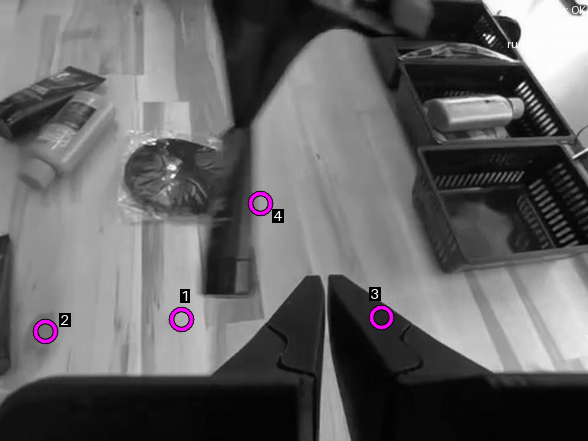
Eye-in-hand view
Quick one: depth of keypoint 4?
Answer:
Roughly 350 millimetres.
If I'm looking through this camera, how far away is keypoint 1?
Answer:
Keypoint 1 sits about 287 millimetres away.
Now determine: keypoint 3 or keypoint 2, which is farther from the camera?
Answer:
That's keypoint 2.
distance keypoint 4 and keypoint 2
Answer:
Straight line: 185 millimetres.
